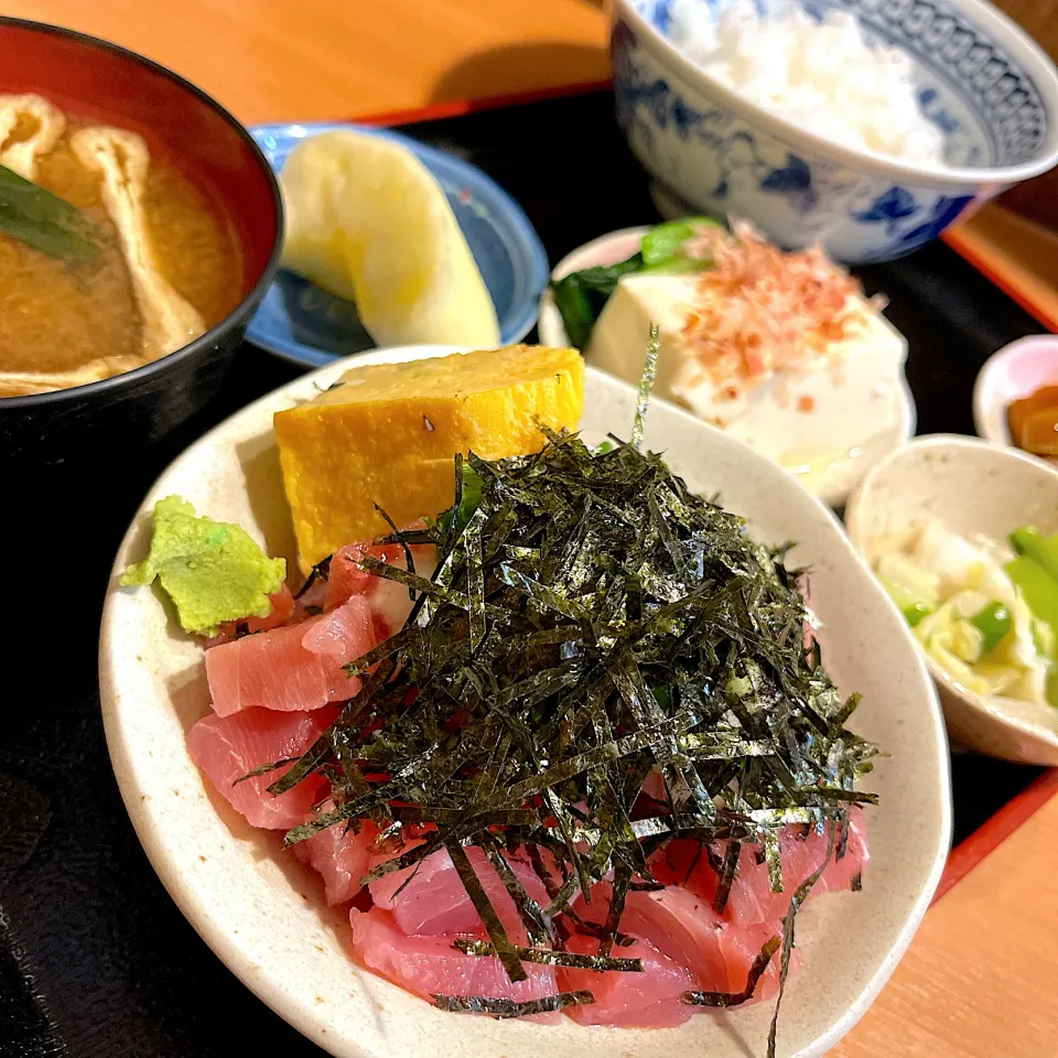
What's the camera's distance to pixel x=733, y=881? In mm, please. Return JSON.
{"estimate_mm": 256}
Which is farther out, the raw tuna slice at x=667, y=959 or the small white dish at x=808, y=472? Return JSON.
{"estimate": "small white dish"}
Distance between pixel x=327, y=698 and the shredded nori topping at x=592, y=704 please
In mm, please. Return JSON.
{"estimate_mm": 50}
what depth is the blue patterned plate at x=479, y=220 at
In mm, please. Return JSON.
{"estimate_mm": 391}
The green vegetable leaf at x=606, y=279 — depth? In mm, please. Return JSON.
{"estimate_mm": 379}
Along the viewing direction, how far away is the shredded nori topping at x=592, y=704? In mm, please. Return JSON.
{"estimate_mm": 252}
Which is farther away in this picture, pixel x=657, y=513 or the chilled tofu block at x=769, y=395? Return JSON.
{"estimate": "chilled tofu block at x=769, y=395"}
